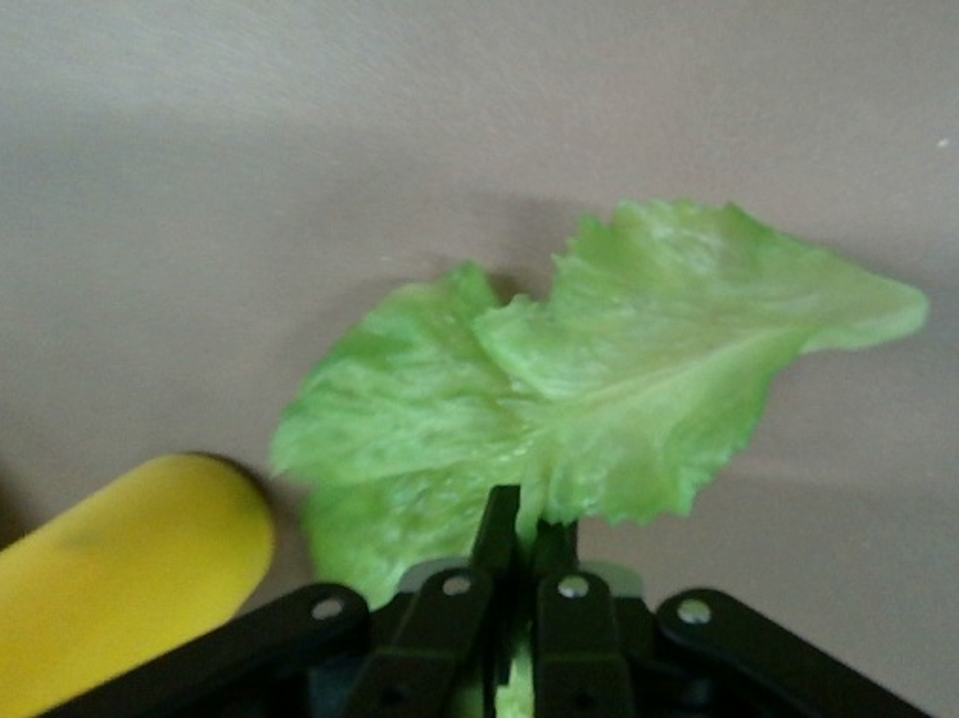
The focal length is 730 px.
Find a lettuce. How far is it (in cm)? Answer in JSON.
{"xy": [604, 397], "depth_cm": 15.4}
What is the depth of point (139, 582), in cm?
15.8
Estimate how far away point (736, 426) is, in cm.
14.9
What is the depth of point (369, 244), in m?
0.193
